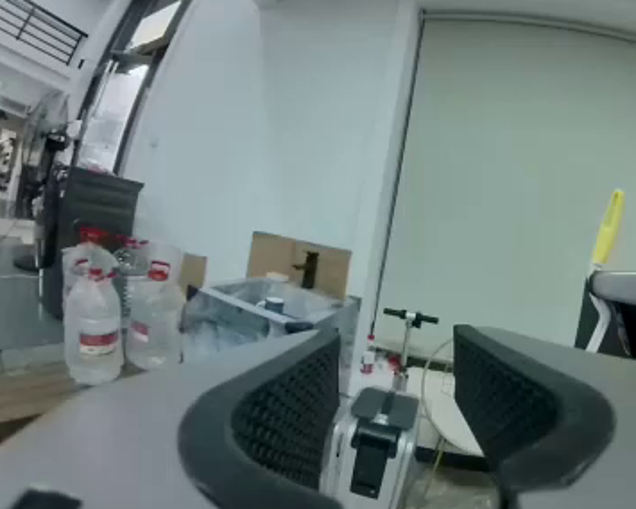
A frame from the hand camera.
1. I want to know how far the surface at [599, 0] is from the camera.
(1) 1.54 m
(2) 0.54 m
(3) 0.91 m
(2)
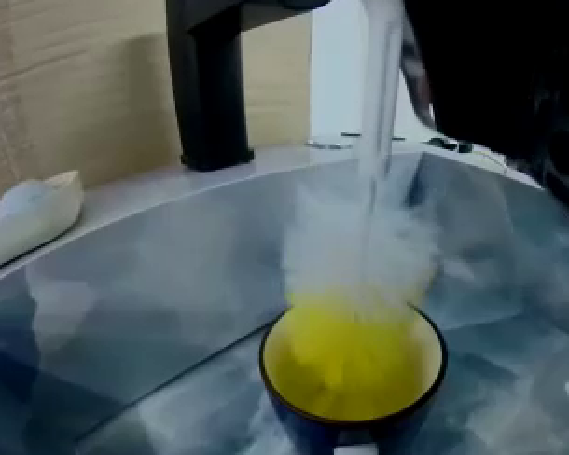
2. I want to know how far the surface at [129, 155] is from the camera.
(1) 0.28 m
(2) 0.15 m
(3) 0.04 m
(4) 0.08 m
(1)
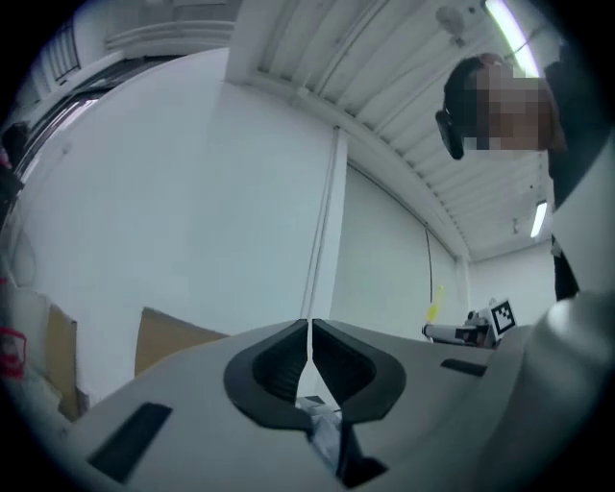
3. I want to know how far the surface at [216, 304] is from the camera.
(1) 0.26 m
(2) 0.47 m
(2)
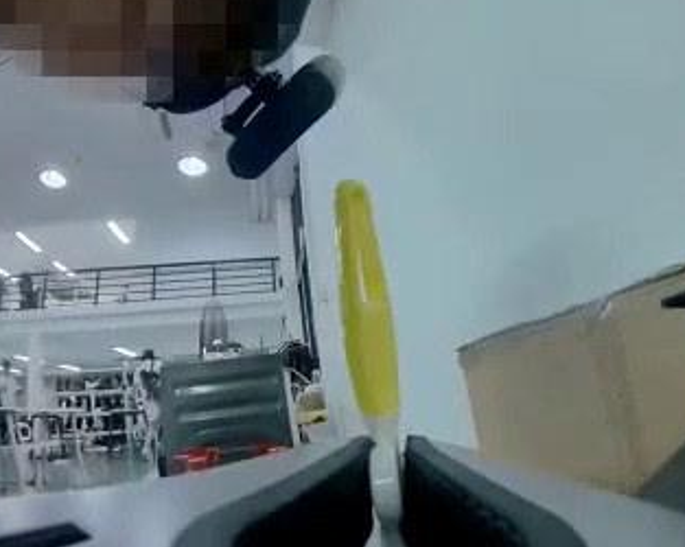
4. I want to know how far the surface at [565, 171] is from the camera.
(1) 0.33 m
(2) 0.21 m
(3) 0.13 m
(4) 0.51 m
(1)
